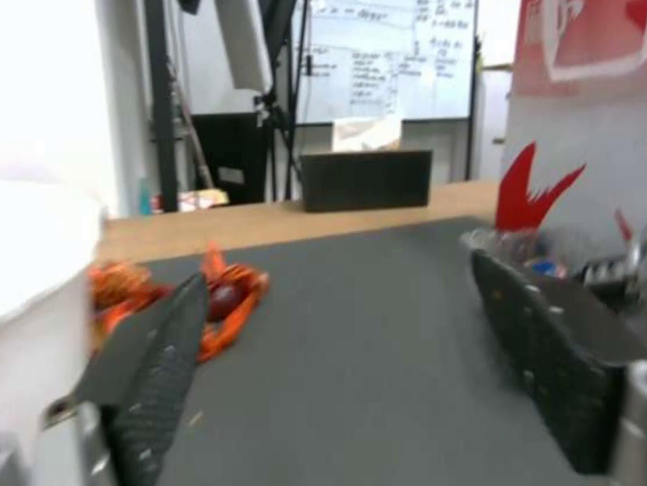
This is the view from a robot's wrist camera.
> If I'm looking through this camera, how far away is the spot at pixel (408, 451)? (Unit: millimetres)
about 202 millimetres
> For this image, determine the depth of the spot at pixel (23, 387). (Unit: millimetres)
about 142 millimetres
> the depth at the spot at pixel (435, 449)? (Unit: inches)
about 8.0 inches
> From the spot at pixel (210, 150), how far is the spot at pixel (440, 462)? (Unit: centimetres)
about 250.6 centimetres
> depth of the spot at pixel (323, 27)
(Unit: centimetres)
about 248.5 centimetres
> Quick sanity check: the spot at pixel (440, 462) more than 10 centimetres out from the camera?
yes
